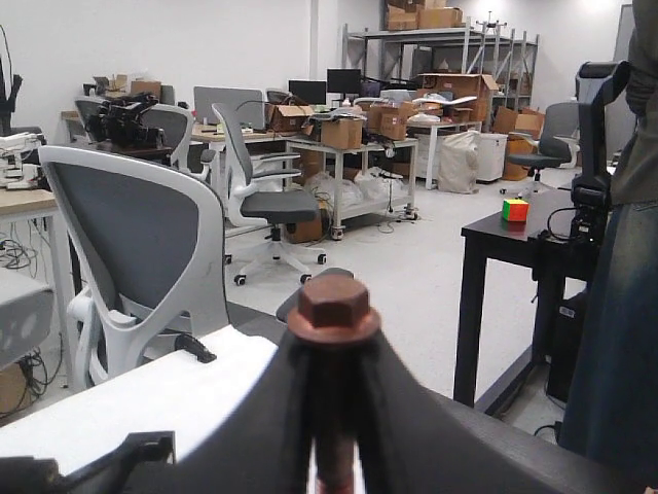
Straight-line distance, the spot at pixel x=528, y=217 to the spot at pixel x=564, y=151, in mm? approx 3759 mm
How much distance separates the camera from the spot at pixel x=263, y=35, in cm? Roughly 556.0 cm from the viewpoint.
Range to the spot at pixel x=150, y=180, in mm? Depth: 915 mm.
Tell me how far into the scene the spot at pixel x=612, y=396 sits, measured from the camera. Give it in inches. The camera is 40.2 in from the spot at pixel x=612, y=396.
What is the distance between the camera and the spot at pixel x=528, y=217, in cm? Close to 154.0 cm.
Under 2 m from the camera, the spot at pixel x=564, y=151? No
